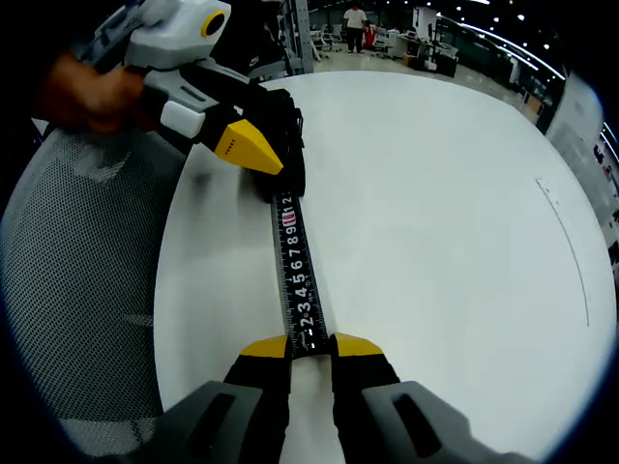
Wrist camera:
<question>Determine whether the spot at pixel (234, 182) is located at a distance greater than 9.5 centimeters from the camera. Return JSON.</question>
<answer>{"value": true}</answer>
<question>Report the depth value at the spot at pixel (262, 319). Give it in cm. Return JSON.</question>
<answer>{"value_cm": 14}</answer>
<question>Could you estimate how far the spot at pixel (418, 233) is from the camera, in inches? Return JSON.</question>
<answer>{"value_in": 6}</answer>
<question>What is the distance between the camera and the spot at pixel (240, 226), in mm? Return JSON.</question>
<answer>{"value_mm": 176}</answer>
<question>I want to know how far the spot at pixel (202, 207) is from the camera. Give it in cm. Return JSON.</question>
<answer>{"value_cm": 19}</answer>
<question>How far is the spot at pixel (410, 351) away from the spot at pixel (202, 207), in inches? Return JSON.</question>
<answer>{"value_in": 9}</answer>
